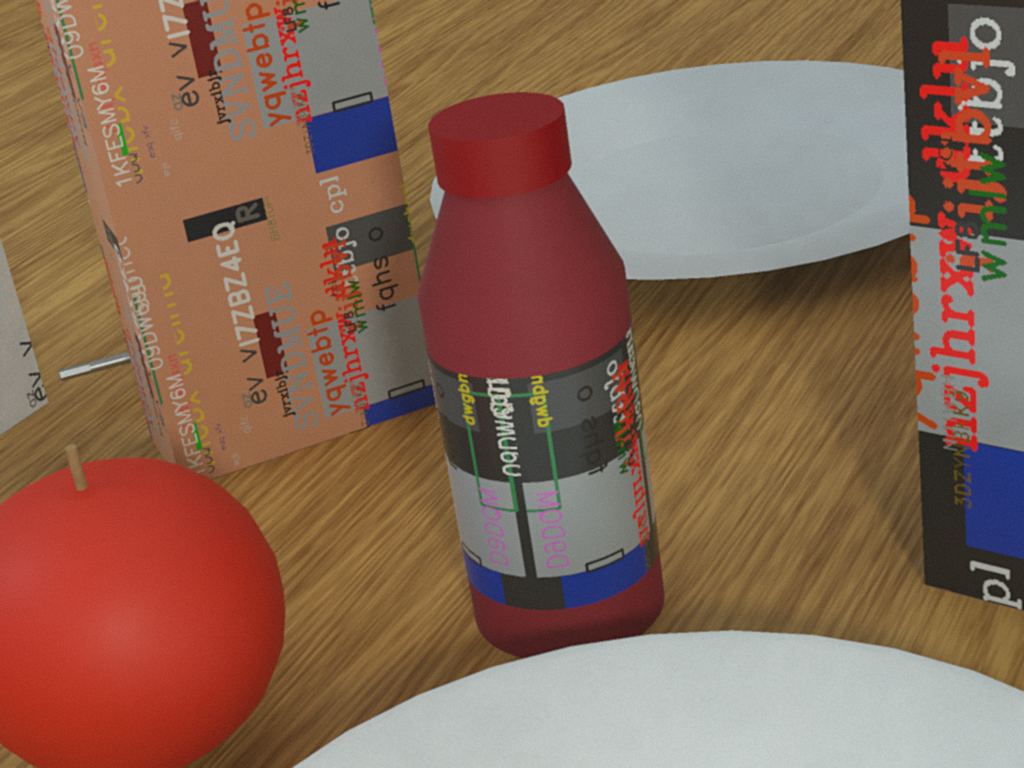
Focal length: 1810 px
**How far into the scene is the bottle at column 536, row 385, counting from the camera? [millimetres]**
398 mm

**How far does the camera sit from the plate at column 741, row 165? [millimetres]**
687 mm

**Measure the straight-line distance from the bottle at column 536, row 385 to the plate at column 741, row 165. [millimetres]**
311 mm

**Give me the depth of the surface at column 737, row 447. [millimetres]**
509 mm

